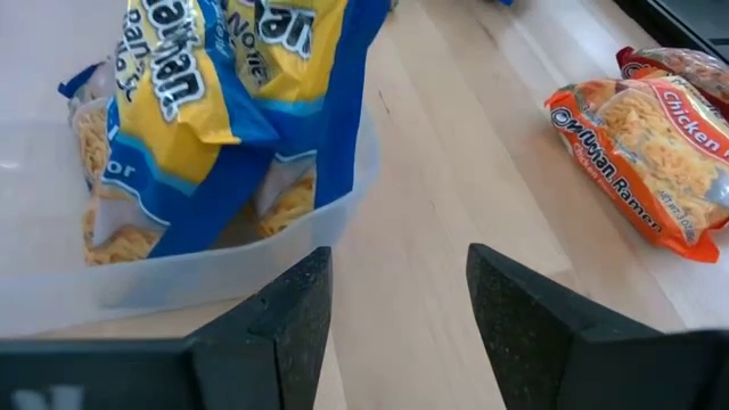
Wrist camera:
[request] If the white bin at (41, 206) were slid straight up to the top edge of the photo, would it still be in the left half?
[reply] Yes.
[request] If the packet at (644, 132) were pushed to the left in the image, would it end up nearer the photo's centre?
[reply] Yes.
